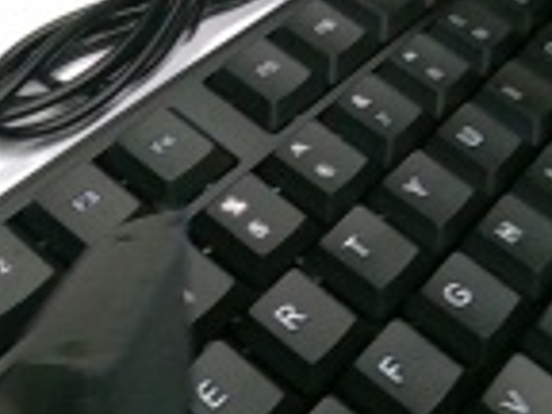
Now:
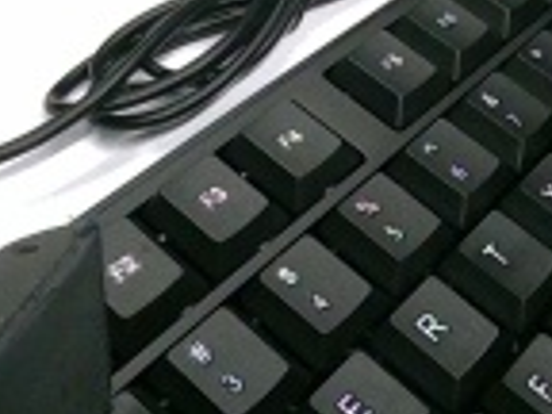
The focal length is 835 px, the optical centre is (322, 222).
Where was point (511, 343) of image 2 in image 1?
[367, 328]
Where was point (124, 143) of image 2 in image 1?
[21, 152]
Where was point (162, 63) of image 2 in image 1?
[56, 75]
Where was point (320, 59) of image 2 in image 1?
[197, 69]
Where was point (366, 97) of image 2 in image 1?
[243, 103]
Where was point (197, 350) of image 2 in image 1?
hidden
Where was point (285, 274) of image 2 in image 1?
hidden
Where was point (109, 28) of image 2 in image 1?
[8, 43]
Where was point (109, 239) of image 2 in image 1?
out of view
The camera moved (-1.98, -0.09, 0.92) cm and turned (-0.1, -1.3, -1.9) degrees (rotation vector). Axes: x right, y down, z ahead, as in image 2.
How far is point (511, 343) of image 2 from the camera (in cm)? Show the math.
Same point in image 1: (367, 328)
Lens distortion: small
Corrected for the turn = (367, 328) rotated by (0.1, 1.3, 1.9) degrees = (382, 328)
Shift in x = 382 - 511 = -129 px
Pixels from centre = 382 - 322 = 60 px
Depth = (focal length * move right - pixels from centre * move ahead) / shift = (835 * (-1.98) - 60 * 0.92) / (-129) = (-1653.3 - 55.2) / (-129) = -1708.5 / (-129) = 13.2 cm
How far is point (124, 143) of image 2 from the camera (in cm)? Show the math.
Same point in image 1: (21, 152)
Lens distortion: small
Corrected for the turn = (21, 152) rotated by (0.1, 1.3, 1.9) degrees = (45, 142)
Shift in x = 45 - 124 = -79 px
Pixels from centre = 45 - 322 = -277 px
Depth = (focal length * move right - pixels from centre * move ahead) / shift = (835 * (-1.98) - (-277) * 0.92) / (-79) = (-1653.3 - (-254.84)) / (-79) = -1398.46 / (-79) = 17.7 cm
